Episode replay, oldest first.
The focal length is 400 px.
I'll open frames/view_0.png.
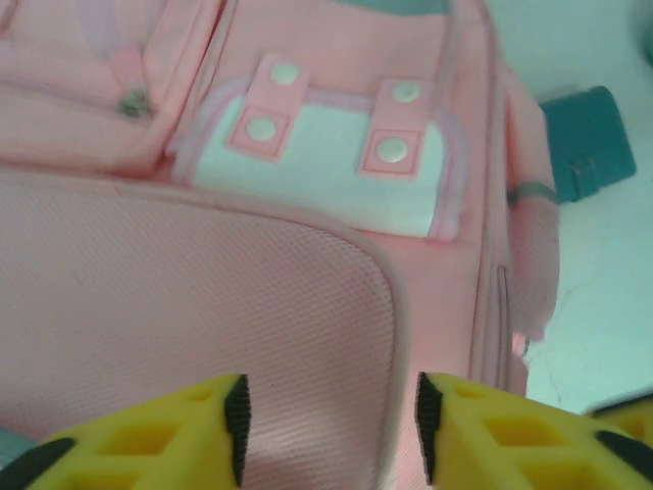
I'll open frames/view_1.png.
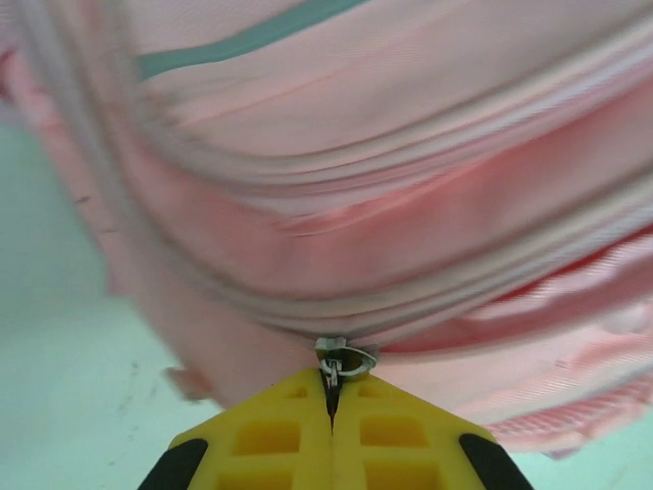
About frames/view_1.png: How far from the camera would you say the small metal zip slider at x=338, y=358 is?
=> ~124 millimeters
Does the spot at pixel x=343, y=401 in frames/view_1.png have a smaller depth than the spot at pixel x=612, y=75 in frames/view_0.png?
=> yes
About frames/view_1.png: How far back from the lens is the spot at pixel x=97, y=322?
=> ~211 millimeters
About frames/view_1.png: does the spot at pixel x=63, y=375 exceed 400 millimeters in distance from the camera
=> no
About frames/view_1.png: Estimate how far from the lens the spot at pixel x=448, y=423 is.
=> ~67 millimeters
